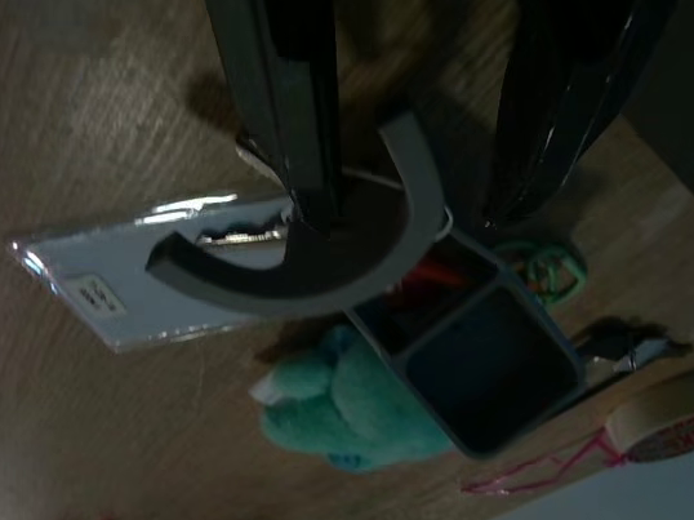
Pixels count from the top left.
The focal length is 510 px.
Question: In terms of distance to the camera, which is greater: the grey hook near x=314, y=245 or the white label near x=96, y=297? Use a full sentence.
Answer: Of the two, the grey hook near x=314, y=245 and the white label near x=96, y=297, the farther is the white label.

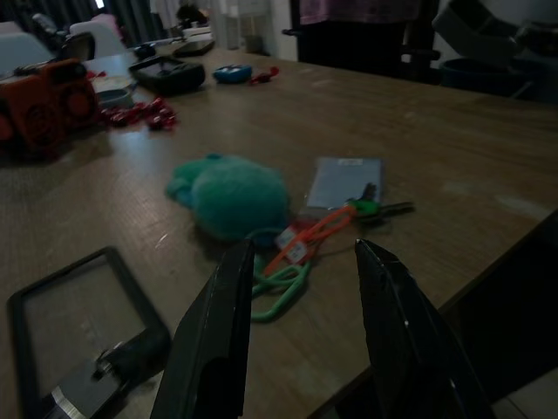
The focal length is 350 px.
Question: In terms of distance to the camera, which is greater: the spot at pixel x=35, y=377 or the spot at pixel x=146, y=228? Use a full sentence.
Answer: Of the two, the spot at pixel x=35, y=377 and the spot at pixel x=146, y=228, the farther is the spot at pixel x=146, y=228.

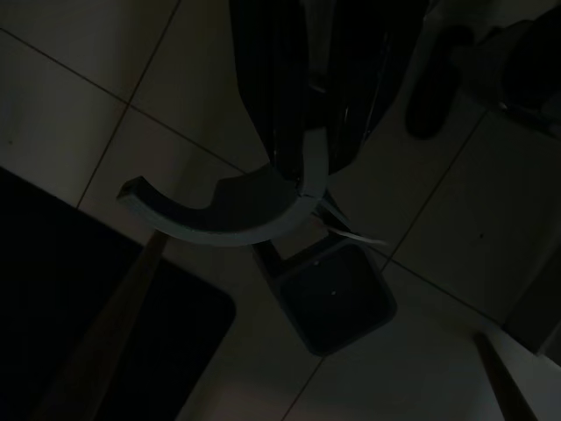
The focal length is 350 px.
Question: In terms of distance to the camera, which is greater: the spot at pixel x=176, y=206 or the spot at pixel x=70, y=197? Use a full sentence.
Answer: Of the two, the spot at pixel x=176, y=206 and the spot at pixel x=70, y=197, the farther is the spot at pixel x=70, y=197.

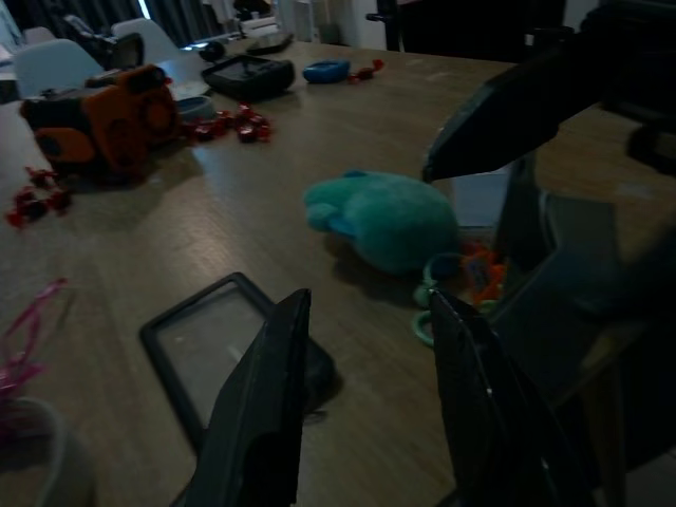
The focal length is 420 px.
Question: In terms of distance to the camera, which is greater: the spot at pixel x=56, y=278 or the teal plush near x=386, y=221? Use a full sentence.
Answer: Of the two, the spot at pixel x=56, y=278 and the teal plush near x=386, y=221, the farther is the spot at pixel x=56, y=278.

